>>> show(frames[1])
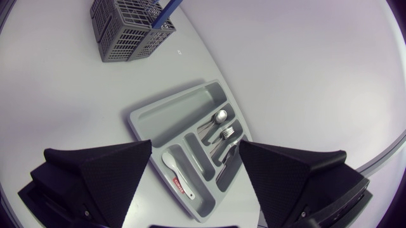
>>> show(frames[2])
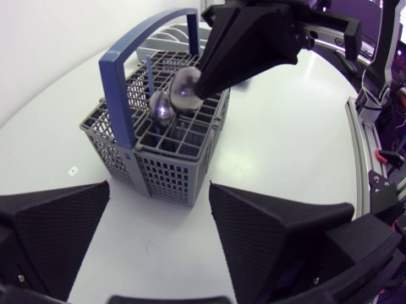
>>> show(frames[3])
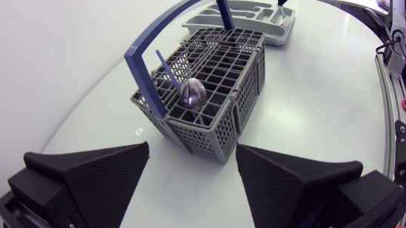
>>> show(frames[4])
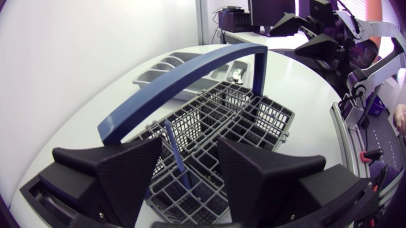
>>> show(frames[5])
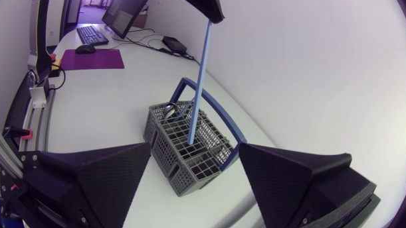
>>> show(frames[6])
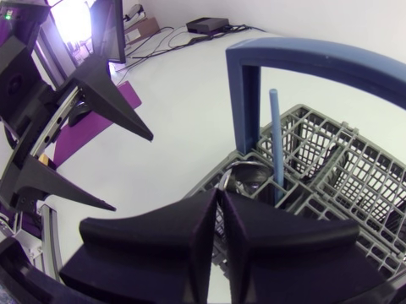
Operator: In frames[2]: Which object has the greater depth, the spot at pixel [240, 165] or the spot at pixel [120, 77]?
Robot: the spot at pixel [240, 165]
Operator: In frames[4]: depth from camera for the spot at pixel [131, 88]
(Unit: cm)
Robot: around 51.9 centimeters
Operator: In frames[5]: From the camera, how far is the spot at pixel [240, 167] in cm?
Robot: around 49.6 centimeters
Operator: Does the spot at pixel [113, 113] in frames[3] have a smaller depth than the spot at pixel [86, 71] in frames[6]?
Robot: nope
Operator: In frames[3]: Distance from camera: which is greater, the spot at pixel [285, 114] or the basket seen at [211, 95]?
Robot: the spot at pixel [285, 114]
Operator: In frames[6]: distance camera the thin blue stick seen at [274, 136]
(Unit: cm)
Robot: around 9.9 centimeters
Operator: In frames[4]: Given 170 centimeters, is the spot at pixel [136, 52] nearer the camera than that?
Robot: yep
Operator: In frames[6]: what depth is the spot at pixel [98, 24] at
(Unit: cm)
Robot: around 72.8 centimeters
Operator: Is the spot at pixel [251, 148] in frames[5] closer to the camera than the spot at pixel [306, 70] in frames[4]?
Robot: yep
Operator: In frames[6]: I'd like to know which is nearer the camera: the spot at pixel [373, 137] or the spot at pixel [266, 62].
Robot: the spot at pixel [266, 62]
